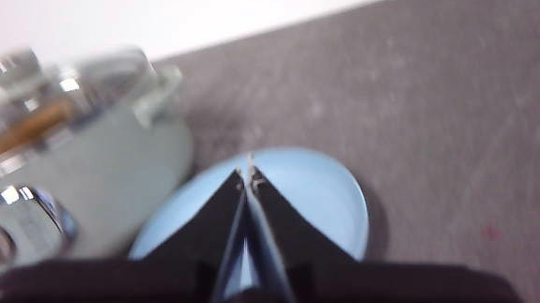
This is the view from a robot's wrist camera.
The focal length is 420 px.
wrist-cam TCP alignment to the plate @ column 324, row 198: 6.6 centimetres to the right / 13.8 centimetres down
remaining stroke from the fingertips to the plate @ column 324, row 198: 18.9 centimetres
